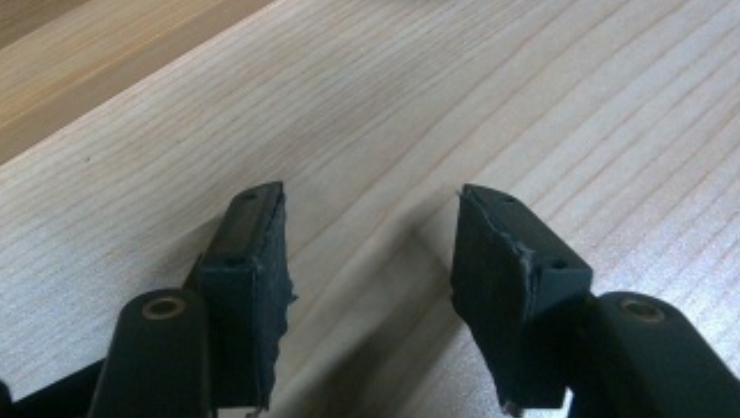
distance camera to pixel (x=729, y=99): 13.6 centimeters
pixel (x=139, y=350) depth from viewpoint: 5.9 centimeters
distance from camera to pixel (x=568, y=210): 12.1 centimeters
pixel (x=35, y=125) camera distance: 11.0 centimeters
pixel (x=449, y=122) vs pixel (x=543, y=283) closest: Pixel (x=543, y=283)
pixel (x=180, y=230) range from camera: 11.1 centimeters
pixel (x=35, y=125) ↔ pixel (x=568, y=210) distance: 12.7 centimeters
